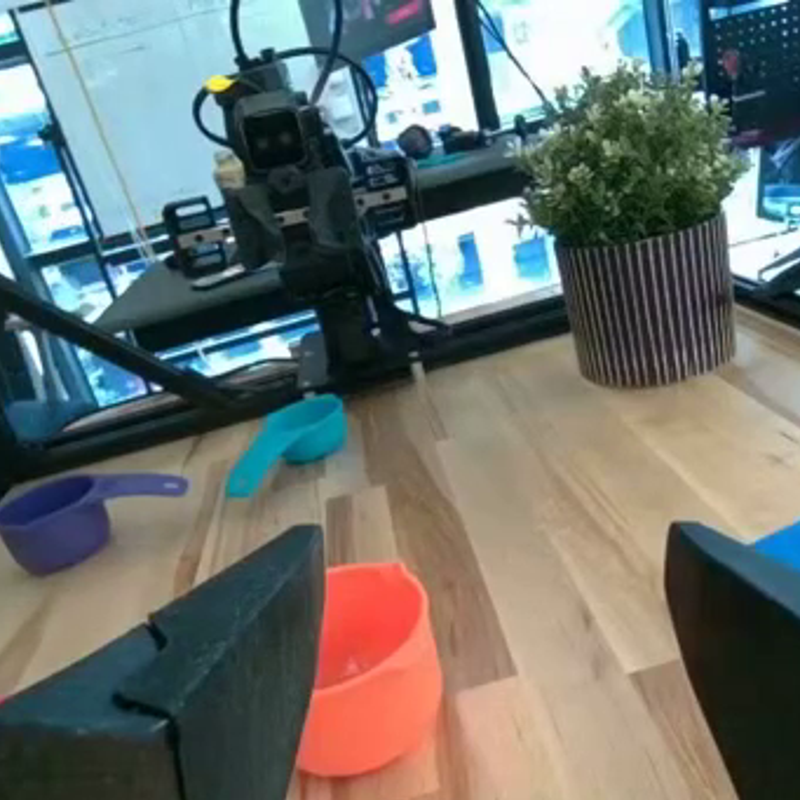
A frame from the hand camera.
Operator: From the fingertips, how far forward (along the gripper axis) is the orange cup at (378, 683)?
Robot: 0.140 metres forward.
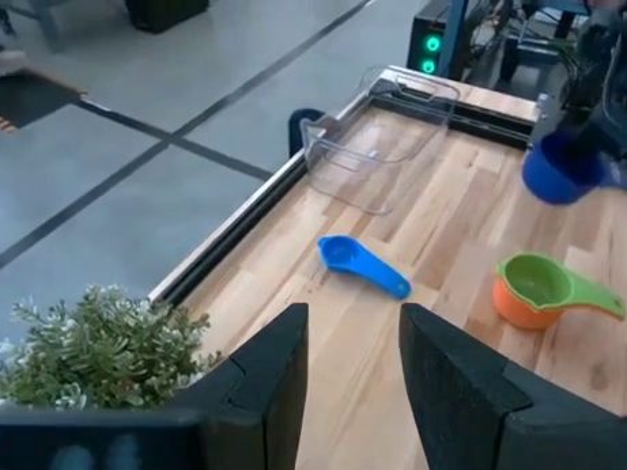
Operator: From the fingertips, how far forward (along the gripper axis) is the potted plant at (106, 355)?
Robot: 0.126 metres forward.
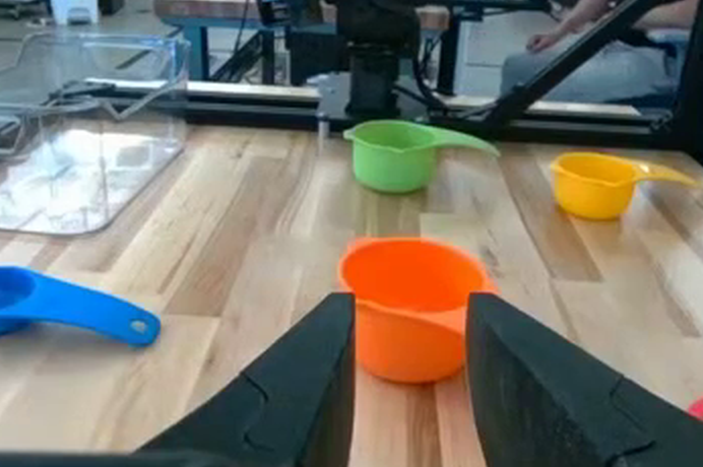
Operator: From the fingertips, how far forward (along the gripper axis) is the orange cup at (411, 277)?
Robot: 0.273 metres forward.
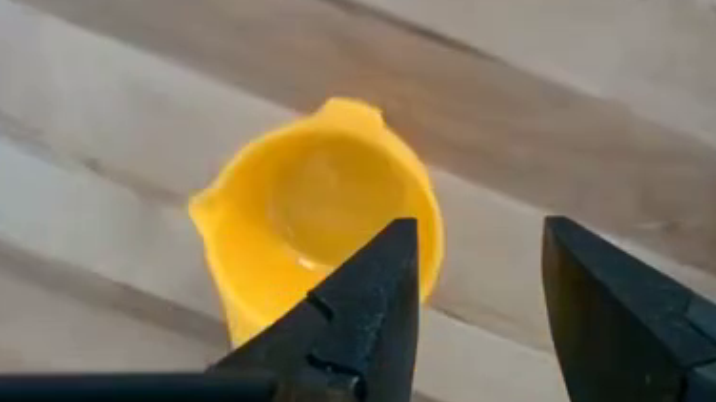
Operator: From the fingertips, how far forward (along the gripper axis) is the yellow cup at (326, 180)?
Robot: 0.100 metres forward.
